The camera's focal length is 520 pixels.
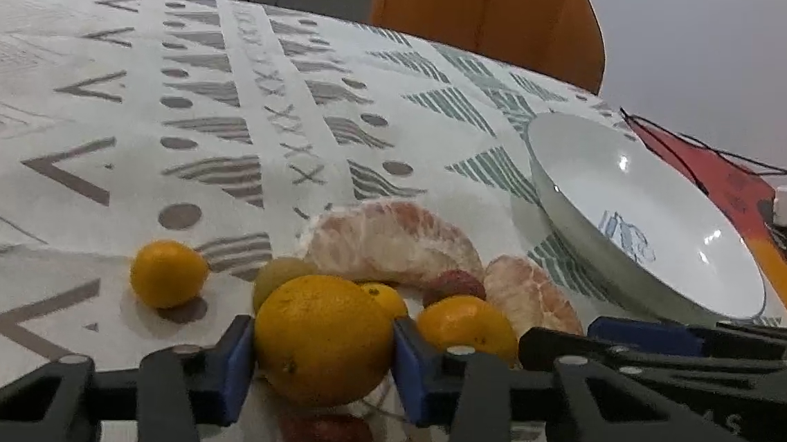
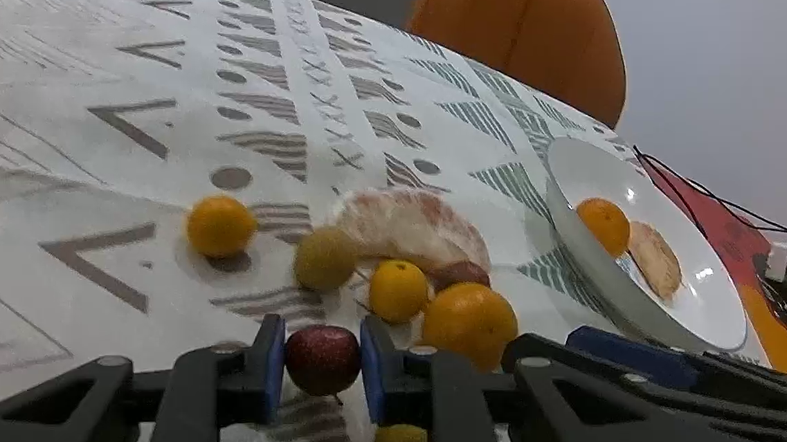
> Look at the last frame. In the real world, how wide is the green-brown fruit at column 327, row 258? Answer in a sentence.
My estimate is 27 mm.
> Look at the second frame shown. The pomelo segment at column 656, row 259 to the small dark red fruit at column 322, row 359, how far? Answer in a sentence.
I get 315 mm.
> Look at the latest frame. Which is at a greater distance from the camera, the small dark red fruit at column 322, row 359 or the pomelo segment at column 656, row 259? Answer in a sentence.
That's the pomelo segment.
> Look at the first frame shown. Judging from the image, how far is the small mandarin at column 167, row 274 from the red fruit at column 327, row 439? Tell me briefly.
Looks like 77 mm.
